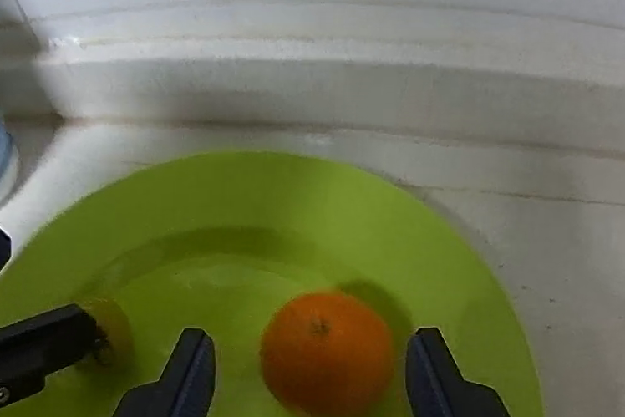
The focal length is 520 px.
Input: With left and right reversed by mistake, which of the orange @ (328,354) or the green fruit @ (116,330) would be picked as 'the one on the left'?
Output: the orange
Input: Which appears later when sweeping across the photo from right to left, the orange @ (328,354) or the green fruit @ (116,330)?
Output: the green fruit
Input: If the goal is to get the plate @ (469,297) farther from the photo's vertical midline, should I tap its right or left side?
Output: left
